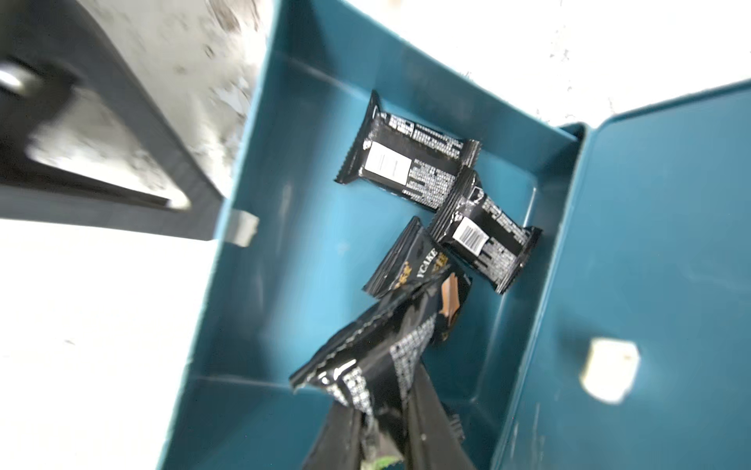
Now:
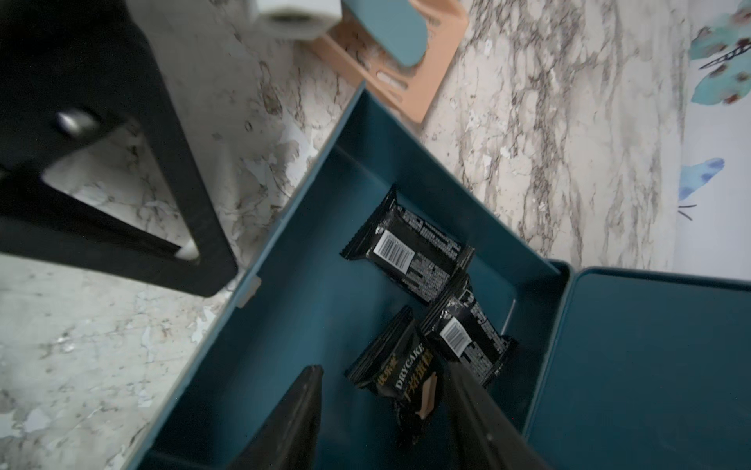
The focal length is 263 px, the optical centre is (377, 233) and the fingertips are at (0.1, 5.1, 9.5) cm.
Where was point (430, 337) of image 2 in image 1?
[443, 241]
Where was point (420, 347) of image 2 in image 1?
[433, 252]
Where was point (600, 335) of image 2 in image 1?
[621, 187]
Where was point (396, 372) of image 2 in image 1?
[412, 278]
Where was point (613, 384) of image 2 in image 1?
[635, 233]
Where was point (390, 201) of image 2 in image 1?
[372, 110]
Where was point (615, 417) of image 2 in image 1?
[636, 265]
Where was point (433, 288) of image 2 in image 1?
[439, 193]
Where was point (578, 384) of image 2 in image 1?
[596, 244]
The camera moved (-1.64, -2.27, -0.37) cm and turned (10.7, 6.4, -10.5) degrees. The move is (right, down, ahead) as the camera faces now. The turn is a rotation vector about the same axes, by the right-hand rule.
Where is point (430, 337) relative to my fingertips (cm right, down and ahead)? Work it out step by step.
Same point in image 1: (443, 241)
Lens distortion: small, but non-square pixels can throw off triangulation
Depth ~ 17.5 cm
Right of the camera ~ 3.5 cm
Down from the camera ~ 6.4 cm
Offset = (right, down, depth) - fingertips = (3.5, 6.4, 17.5) - (0.1, 5.1, 9.5) = (3.4, 1.3, 8.0) cm
Would the fingertips close on that exact spot? no
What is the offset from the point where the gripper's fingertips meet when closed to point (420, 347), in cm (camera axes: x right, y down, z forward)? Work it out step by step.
Same point in image 1: (433, 252)
Lens distortion: small, but non-square pixels can throw off triangulation
Depth ~ 16.7 cm
Right of the camera ~ 2.7 cm
Down from the camera ~ 6.7 cm
Offset = (right, down, depth) - fingertips = (2.7, 6.7, 16.7) - (0.1, 5.1, 9.5) = (2.6, 1.6, 7.2) cm
Would the fingertips close on that exact spot? no
